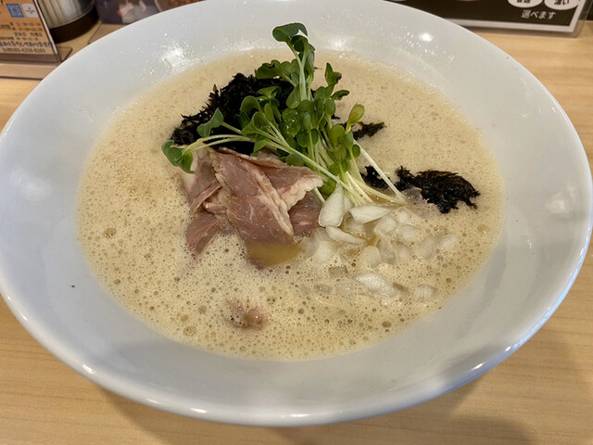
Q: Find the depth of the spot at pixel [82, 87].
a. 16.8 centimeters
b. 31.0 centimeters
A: b.
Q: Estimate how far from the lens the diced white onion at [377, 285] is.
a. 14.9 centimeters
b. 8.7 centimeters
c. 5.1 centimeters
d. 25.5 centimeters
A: d.
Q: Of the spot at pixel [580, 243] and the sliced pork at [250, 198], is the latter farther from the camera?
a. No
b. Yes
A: b.
